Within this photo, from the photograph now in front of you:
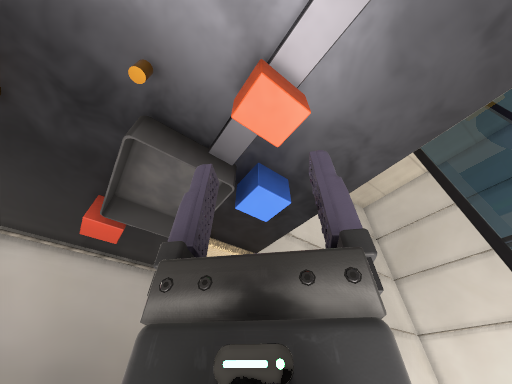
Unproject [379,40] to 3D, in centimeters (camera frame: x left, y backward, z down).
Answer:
(-11.9, -20.5, -14.6)

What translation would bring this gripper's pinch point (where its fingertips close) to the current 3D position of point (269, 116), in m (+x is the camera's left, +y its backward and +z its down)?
(-0.010, -0.074, -0.057)

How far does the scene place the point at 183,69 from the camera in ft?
0.737

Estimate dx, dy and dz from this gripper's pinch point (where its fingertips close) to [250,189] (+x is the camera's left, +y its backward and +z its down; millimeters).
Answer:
(11, -166, 11)

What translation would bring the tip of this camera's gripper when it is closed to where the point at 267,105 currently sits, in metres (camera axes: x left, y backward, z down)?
(-0.007, -0.066, -0.065)

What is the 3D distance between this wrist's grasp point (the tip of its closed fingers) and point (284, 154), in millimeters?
183

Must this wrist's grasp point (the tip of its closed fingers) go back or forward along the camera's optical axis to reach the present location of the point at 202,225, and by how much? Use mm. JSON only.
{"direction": "back", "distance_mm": 27}

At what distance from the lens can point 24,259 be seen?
1.421ft

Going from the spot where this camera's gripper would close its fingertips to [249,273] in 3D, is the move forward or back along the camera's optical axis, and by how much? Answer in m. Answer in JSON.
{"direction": "back", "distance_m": 0.063}

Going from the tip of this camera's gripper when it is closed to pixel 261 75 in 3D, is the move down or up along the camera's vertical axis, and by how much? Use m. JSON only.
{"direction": "up", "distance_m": 0.082}

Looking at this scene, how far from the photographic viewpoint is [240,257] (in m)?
0.071

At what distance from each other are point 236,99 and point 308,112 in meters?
0.074

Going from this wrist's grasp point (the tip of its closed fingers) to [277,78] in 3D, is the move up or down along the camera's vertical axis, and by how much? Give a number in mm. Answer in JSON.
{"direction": "up", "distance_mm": 89}

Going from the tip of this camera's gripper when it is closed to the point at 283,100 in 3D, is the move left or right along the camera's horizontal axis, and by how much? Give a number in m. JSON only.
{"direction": "right", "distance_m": 0.022}

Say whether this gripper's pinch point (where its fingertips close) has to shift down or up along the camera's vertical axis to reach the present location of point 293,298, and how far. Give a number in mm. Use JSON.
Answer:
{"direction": "down", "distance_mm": 44}

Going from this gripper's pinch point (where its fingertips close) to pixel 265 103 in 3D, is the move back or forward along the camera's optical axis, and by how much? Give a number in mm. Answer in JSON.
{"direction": "forward", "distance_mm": 64}

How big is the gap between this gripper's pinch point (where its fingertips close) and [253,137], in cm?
15.1

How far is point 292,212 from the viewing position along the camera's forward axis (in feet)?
1.318

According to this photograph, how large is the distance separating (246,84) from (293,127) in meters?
0.061

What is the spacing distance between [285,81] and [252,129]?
0.182ft
